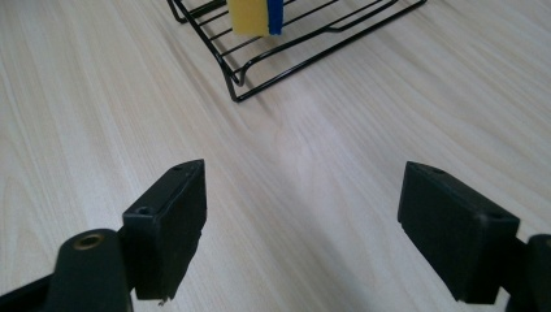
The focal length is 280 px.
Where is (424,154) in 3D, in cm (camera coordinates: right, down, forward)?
(10.3, -0.1, 19.4)

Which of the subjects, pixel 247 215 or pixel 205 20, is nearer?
pixel 247 215

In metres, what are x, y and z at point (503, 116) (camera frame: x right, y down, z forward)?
(0.167, -0.029, 0.205)

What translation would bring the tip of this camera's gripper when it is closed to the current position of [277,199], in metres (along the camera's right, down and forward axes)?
(-0.007, 0.022, 0.071)

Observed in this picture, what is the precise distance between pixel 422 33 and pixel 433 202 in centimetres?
21.6

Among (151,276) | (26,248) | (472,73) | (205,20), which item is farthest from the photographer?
(205,20)

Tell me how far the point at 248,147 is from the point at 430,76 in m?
0.155

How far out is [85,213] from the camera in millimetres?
186

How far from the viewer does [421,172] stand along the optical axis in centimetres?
8.7

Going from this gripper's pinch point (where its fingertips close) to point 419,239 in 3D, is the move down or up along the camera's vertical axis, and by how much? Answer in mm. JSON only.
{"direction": "down", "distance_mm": 20}

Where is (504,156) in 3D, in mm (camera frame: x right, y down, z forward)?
(157, 1, 191)

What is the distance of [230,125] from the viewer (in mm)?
209

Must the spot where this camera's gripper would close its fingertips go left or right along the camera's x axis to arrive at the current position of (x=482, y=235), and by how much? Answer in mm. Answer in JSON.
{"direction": "right", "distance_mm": 39}

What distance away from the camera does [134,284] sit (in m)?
0.069

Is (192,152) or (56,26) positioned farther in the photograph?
(56,26)

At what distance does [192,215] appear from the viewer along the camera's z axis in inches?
3.32

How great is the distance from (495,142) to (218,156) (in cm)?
19.4

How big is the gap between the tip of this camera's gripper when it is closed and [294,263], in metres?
0.079

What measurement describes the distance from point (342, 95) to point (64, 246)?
0.642ft

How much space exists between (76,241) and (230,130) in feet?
0.489

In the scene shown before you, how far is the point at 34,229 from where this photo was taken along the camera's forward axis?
0.184m

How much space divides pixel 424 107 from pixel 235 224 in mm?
161

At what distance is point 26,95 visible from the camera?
23.1 centimetres

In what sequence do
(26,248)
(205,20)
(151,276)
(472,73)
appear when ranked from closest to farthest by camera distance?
(151,276) → (26,248) → (472,73) → (205,20)

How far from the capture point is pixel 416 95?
0.706ft

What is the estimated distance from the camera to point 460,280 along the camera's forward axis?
0.071m

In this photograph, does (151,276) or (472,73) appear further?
(472,73)
